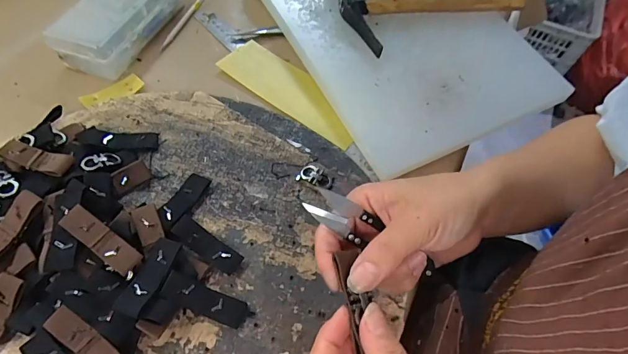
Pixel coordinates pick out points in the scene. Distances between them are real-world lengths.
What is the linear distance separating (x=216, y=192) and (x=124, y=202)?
8.0 centimetres

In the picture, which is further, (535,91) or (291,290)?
(535,91)

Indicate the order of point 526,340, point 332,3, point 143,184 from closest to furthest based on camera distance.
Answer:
point 526,340
point 143,184
point 332,3

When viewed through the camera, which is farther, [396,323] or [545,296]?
[396,323]

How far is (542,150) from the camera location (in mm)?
317

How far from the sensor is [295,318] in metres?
0.30

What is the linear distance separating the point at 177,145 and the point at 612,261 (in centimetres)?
34.7

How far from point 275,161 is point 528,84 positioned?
0.30 meters

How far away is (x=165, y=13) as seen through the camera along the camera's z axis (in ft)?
1.63

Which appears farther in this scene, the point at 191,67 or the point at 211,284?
the point at 191,67

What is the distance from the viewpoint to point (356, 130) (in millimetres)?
409

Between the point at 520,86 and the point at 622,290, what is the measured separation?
0.964 feet

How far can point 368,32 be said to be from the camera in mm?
436

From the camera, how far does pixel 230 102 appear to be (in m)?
0.41

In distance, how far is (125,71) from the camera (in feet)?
1.48

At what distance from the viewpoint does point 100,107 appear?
401 millimetres

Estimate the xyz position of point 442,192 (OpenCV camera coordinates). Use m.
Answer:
(0.082, 0.010, 0.251)

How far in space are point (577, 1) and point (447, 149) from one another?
1.51 m

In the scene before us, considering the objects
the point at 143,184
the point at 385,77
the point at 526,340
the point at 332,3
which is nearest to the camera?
the point at 526,340

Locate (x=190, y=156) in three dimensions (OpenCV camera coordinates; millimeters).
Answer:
(-117, -19, 373)

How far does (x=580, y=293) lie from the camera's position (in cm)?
23.1

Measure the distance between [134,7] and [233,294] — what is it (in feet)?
1.15

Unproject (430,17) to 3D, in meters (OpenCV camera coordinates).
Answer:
(0.142, -0.195, 0.482)
